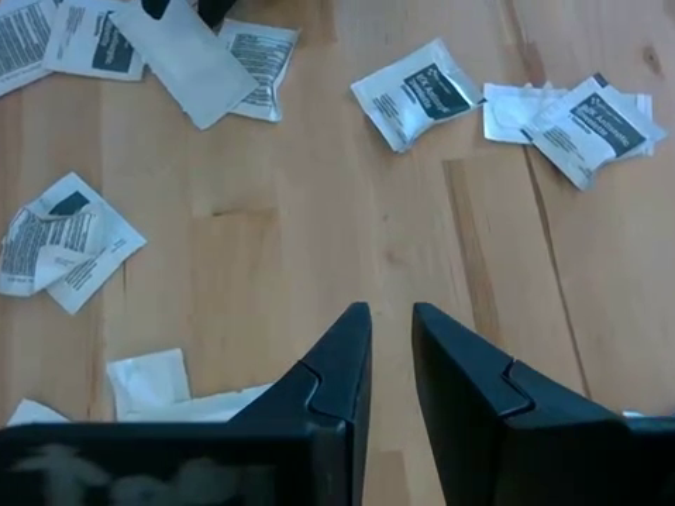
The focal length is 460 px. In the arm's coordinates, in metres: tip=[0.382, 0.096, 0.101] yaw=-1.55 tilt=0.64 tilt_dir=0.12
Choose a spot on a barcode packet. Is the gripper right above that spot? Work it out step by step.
Barcode packet: at (420, 92)
Going straight down, the gripper lands at: (396, 353)
Offset right in the image ≈ 0.015 m
Offset up in the image ≈ 0.137 m
Image right, in the arm's axes = (cos(yaw), sin(yaw)) = (cos(-1.55), sin(-1.55)) = (0.021, -1.000)
Image up, in the arm's axes = (-sin(yaw), cos(yaw)) = (1.000, 0.021)
Move = offset right · image right + offset up · image up = 0.015 · (0.021, -1.000) + 0.137 · (1.000, 0.021) = (0.137, -0.012) m
Goal = tip + move = (0.382, 0.096) + (0.137, -0.012) = (0.519, 0.084) m
Distance to move = √(0.137² + (-0.012)²) = 0.138 m
Lined up (within 0.02 m)? 0.138 ≥ 0.02, so no
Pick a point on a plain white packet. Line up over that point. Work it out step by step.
Plain white packet: at (207, 81)
Going straight down, the gripper lands at: (396, 353)
Offset right in the image ≈ -0.100 m
Offset up in the image ≈ 0.143 m
Image right, in the arm's axes = (cos(yaw), sin(yaw)) = (cos(-1.55), sin(-1.55)) = (0.021, -1.000)
Image up, in the arm's axes = (-sin(yaw), cos(yaw)) = (1.000, 0.021)
Move = offset right · image right + offset up · image up = -0.100 · (0.021, -1.000) + 0.143 · (1.000, 0.021) = (0.141, 0.103) m
Goal = tip + move = (0.382, 0.096) + (0.141, 0.103) = (0.523, 0.199) m
Distance to move = √(0.141² + 0.103²) = 0.175 m
Already lined up (within 0.02 m)? 0.175 ≥ 0.02, so no
